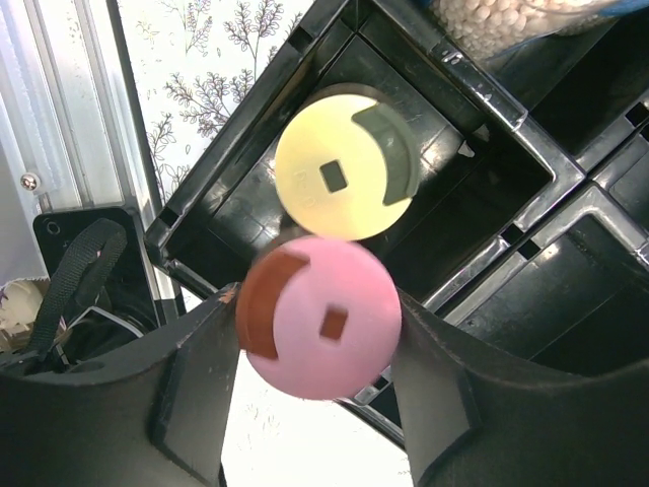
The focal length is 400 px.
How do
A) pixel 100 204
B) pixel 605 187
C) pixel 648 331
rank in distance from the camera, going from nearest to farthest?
pixel 605 187 < pixel 648 331 < pixel 100 204

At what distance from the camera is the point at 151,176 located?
248 millimetres

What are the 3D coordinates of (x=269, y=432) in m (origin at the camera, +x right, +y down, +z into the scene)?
(-0.036, 0.141, 0.300)

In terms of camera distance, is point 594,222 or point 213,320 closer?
point 213,320

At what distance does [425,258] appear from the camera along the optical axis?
19.6cm

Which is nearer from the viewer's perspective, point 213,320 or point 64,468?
point 64,468

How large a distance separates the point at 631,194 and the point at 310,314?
22.5 centimetres

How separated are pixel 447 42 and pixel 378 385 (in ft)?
0.479

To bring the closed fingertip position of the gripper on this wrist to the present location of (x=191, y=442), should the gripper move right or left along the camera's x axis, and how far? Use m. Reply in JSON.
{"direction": "left", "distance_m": 0.028}

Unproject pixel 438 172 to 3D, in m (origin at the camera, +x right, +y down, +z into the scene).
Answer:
(0.071, -0.043, 0.230)

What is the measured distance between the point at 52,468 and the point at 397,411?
0.744ft

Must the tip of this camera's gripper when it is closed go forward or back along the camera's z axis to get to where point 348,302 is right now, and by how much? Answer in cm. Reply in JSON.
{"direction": "back", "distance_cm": 3.6}

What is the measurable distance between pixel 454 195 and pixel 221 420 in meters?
0.170

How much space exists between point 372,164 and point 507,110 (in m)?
0.060

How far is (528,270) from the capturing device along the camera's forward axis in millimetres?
244

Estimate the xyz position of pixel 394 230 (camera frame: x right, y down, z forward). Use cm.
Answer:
(4.7, -1.0, 24.1)

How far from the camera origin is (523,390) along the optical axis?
0.160 feet

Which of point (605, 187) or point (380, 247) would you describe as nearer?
point (605, 187)

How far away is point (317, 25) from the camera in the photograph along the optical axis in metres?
0.140

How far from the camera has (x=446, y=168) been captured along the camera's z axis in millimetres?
228

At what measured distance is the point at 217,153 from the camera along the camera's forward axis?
0.160 meters

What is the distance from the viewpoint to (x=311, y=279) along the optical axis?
0.113 meters

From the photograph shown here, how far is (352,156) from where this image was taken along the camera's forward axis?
0.407 feet

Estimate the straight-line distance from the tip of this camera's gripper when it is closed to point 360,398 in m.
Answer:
0.072

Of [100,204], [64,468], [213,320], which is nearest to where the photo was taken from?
[64,468]

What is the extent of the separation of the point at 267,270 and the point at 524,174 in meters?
0.121

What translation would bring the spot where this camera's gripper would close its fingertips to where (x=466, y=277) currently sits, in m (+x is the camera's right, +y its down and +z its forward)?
(0.064, -0.005, 0.017)
